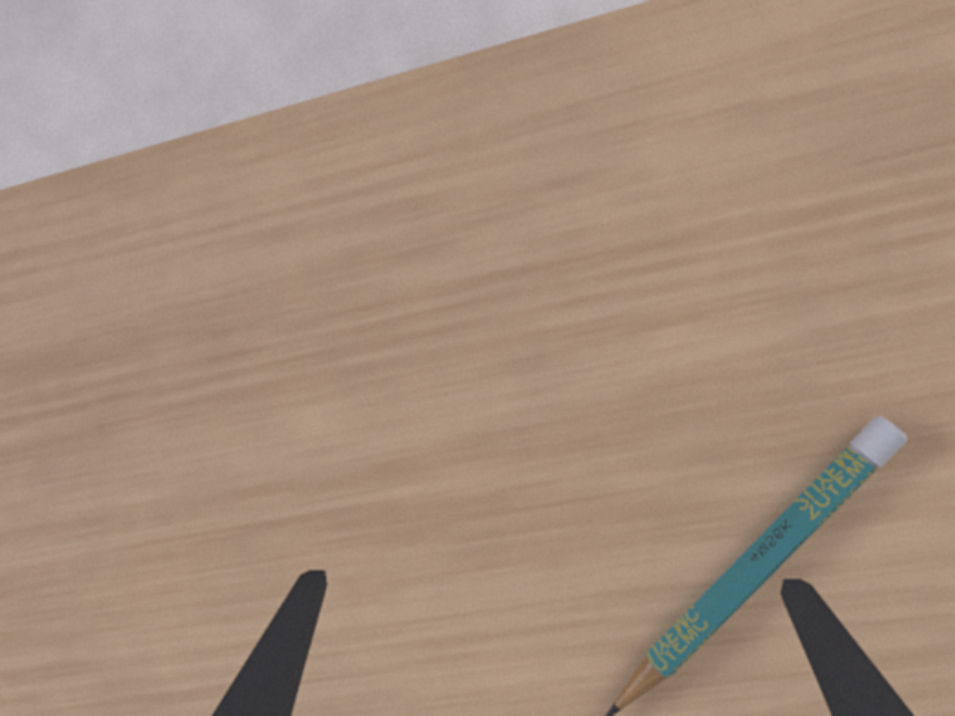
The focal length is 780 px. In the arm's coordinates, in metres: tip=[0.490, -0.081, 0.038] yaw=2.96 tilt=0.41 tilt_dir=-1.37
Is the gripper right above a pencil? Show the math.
Pencil: pixel (764, 557)
Spot straight below the gripper: (581, 468)
Error right in the picture ≈ 0.052 m
Error up in the picture ≈ -0.020 m
Picture right, in the arm's axes = (cos(yaw), sin(yaw)) = (cos(2.96), sin(2.96)) = (-0.984, 0.181)
Picture up, in the arm's axes = (-sin(yaw), cos(yaw)) = (-0.181, -0.984)
Move = error right × picture right + error up × picture up = 0.052 × (-0.984, 0.181) + (-0.020) × (-0.181, -0.984) = (-0.048, 0.029) m
Goal = tip + move = (0.490, -0.081) + (-0.048, 0.029) = (0.442, -0.052) m
Length of the move = √((-0.048)² + 0.029²) = 0.056 m
Lined up (within 0.02 m)? 0.056 ≥ 0.02, so no
